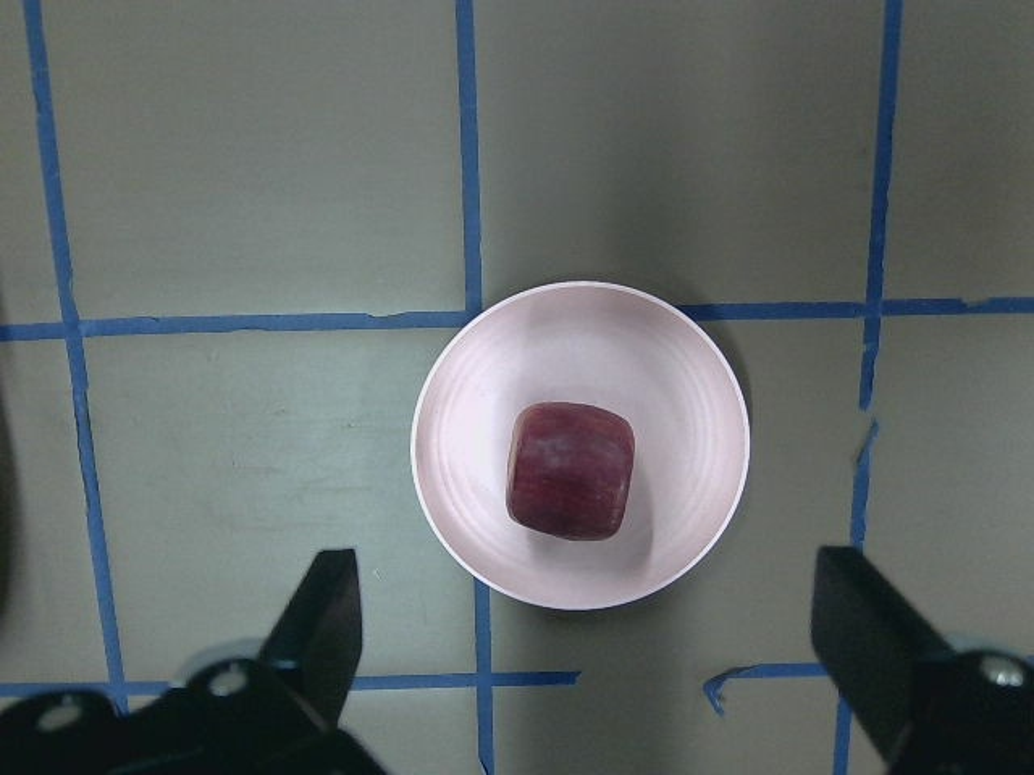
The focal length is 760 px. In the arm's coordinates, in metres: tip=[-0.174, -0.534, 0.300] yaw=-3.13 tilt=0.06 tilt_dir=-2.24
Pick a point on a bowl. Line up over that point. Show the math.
Bowl: pixel (608, 346)
Where the gripper would land: (542, 370)
Error right in the image ≈ 0.039 m
Error up in the image ≈ 0.014 m
Image right, in the arm's axes = (cos(yaw), sin(yaw)) = (cos(-3.13), sin(-3.13)) = (-1.000, -0.012)
Image up, in the arm's axes = (-sin(yaw), cos(yaw)) = (0.012, -1.000)
Move = error right · image right + error up · image up = 0.039 · (-1.000, -0.012) + 0.014 · (0.012, -1.000) = (-0.039, -0.014) m
Goal = tip + move = (-0.174, -0.534) + (-0.039, -0.014) = (-0.213, -0.548) m
Length of the move = √((-0.039)² + (-0.014)²) = 0.041 m
Lined up already (within 0.02 m)? 0.041 ≥ 0.02, so no
